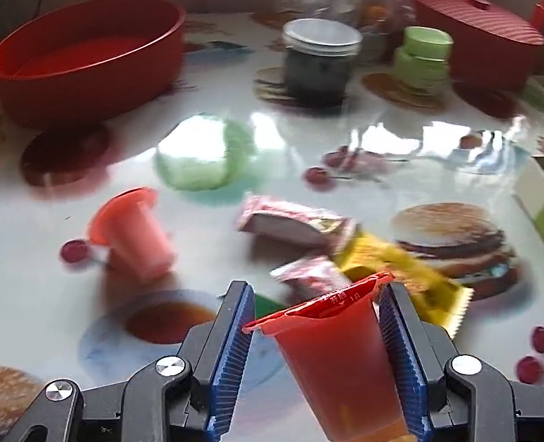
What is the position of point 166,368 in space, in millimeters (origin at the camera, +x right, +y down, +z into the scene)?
(-25, 35, 83)

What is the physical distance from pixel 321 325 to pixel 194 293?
5.15 inches

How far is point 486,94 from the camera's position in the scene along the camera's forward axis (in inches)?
15.35

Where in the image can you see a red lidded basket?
[478, 33]

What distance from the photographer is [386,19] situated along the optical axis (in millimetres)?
384

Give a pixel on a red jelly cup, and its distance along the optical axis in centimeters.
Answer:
[341,369], 9.6 centimeters

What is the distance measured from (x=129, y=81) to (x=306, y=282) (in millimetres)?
227

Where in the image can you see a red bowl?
[86, 64]

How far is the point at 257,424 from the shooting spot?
0.165 meters

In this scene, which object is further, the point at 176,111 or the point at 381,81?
the point at 381,81

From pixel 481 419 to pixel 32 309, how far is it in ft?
0.742

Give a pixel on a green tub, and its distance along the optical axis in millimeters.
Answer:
(421, 64), 345 millimeters

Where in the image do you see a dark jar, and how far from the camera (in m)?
[319,61], 0.318 m

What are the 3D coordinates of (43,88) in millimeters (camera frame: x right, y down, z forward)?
(-192, -104, 262)

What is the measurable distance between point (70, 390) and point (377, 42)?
435 millimetres

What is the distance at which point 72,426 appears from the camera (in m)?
0.064

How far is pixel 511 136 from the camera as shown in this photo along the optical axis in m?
0.334

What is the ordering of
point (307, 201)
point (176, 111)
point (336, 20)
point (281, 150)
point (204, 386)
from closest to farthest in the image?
point (204, 386)
point (307, 201)
point (281, 150)
point (176, 111)
point (336, 20)

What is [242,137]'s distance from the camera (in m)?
0.300

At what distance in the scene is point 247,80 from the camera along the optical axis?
36.1 centimetres

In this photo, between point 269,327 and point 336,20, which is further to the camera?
point 336,20

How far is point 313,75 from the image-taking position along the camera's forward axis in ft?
1.076
